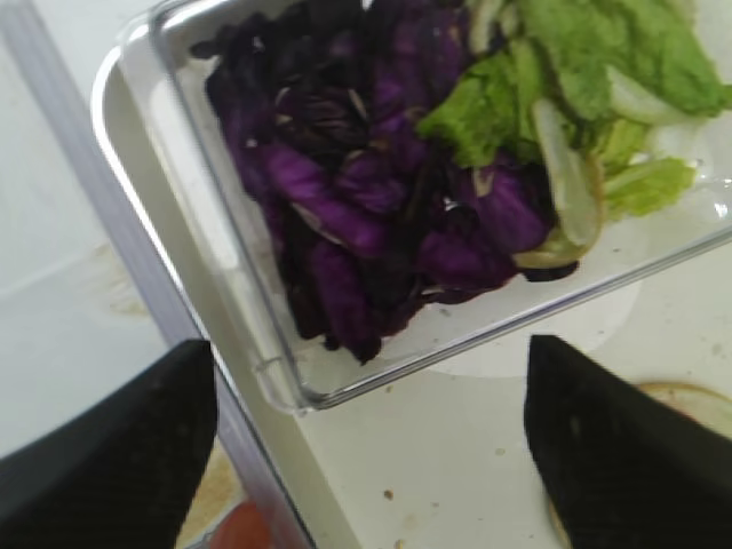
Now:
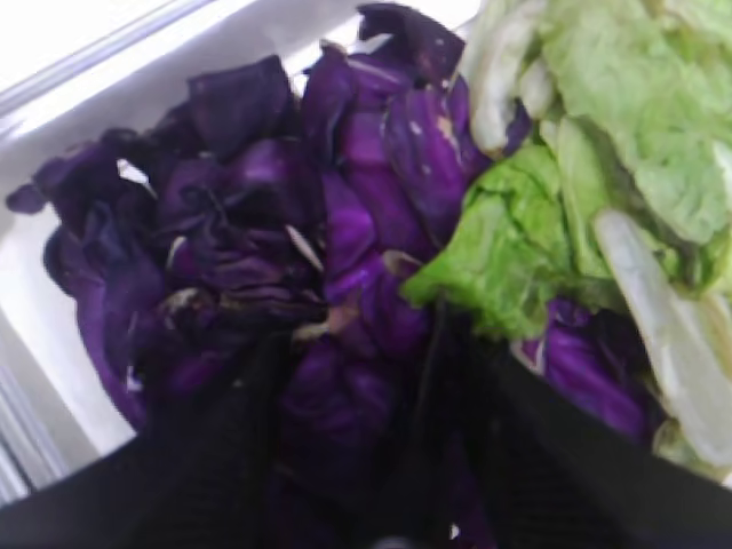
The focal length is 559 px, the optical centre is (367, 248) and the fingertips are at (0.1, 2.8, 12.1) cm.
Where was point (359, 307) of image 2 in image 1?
[388, 143]
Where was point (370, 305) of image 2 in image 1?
[394, 142]
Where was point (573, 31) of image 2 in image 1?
out of view
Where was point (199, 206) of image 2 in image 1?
[301, 67]
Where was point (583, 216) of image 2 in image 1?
[526, 101]
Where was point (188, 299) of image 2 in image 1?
[288, 121]
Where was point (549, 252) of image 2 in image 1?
[503, 118]
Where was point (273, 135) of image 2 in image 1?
[351, 28]
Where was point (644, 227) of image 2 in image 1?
[559, 109]
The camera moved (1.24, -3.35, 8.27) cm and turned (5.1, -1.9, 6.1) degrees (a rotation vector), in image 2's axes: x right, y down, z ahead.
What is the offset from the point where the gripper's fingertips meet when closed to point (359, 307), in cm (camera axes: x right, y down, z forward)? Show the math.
Match in image 1: (388, 143)
Lens distortion: small
Corrected for the turn = (388, 143) rotated by (-5.1, 1.9, -6.1) degrees = (398, 191)
Shift in y = 191 - 307 = -116 px
Pixels from centre = 191 - 248 = -57 px
Depth = (focal length * move down - pixels from centre * move ahead) / shift = (559 * (-3.35) - (-57) * 8.27) / (-116) = (-1872.65 - (-471.39)) / (-116) = -1401.26 / (-116) = 12.1 cm
Right of the camera = (x - centre x) * depth / focal length = (359 - 367) * 12.1 / 559 = -0.2 cm
Down from the camera = (y - centre y) * depth / focal length = (307 - 248) * 12.1 / 559 = 1.3 cm
Offset = (right, down, depth) - fingertips = (-0.2, 1.3, 12.1) - (0.1, 2.8, 12.1) = (-0.3, -1.5, 0.0) cm
Between the fingers? maybe
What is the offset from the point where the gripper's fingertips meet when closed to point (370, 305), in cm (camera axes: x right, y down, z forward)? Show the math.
Match in image 1: (394, 142)
Lens distortion: small
Corrected for the turn = (394, 142) rotated by (-5.1, 1.9, -6.1) degrees = (403, 189)
Shift in y = 189 - 305 = -116 px
Pixels from centre = 189 - 248 = -59 px
Depth = (focal length * move down - pixels from centre * move ahead) / shift = (559 * (-3.35) - (-59) * 8.27) / (-116) = (-1872.65 - (-487.93)) / (-116) = -1384.72 / (-116) = 11.9 cm
Right of the camera = (x - centre x) * depth / focal length = (370 - 367) * 11.9 / 559 = 0.1 cm
Down from the camera = (y - centre y) * depth / focal length = (305 - 248) * 11.9 / 559 = 1.2 cm
Offset = (right, down, depth) - fingertips = (0.1, 1.2, 11.9) - (0.1, 2.8, 12.1) = (0.0, -1.6, -0.2) cm
Between the fingers? maybe
